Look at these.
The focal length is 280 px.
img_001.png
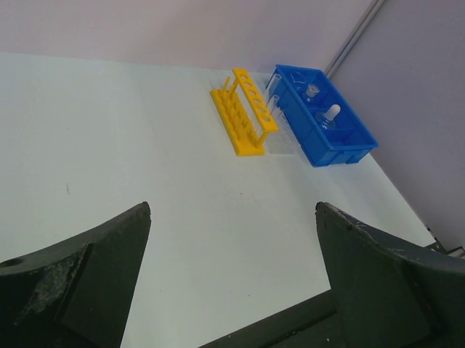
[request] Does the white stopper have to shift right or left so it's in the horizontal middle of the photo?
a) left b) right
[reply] a
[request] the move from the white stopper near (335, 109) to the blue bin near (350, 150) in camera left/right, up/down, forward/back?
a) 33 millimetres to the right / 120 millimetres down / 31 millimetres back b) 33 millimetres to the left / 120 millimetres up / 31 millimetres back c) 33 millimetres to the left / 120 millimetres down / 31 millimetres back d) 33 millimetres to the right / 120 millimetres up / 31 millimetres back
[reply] a
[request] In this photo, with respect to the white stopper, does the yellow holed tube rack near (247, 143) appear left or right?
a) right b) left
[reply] b
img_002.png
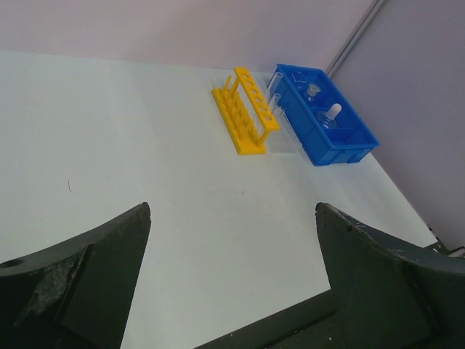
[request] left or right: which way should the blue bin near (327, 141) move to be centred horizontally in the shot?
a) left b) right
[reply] a
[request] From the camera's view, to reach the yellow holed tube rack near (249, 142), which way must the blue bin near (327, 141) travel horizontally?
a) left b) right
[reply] a
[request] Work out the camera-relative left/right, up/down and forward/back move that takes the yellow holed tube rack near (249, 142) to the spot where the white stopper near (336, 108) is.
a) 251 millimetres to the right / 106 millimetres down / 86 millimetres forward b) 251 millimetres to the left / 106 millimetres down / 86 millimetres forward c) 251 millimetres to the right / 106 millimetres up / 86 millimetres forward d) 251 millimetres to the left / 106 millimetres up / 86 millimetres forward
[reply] c
